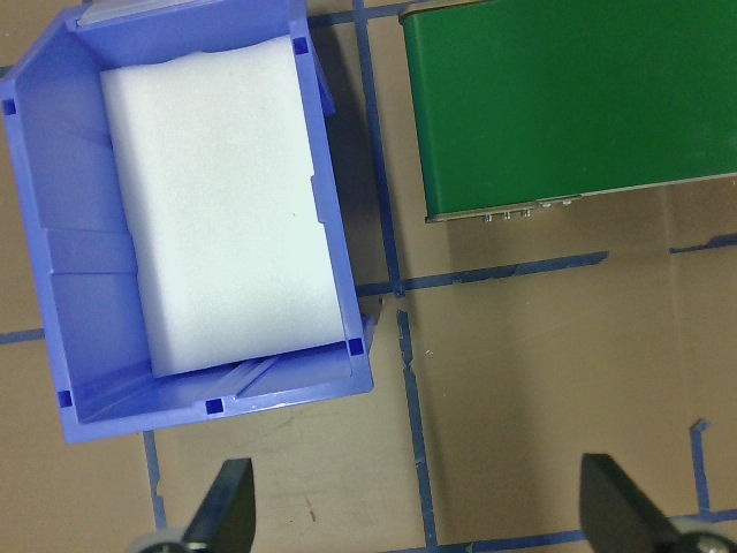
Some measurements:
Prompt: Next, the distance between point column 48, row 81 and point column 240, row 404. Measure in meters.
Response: Around 0.266 m

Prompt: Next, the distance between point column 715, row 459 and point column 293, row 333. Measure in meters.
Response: Around 0.377 m

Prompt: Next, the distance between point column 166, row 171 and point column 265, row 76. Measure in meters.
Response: Around 0.112 m

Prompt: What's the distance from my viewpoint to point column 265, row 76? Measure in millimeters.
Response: Around 432 mm

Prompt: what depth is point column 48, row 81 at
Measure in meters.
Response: Around 0.375 m

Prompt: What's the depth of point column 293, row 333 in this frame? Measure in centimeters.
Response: Around 43.2 cm

